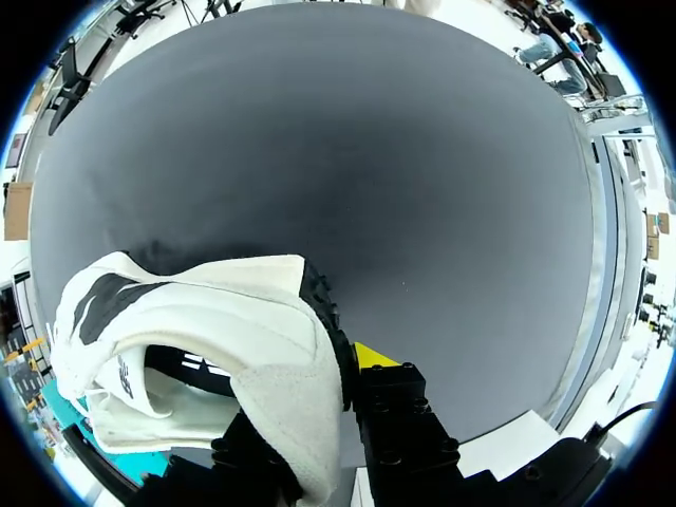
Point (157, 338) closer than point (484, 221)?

yes

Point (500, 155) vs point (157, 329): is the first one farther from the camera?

yes

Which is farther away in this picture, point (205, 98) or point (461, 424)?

point (461, 424)

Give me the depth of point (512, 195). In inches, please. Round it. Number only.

8

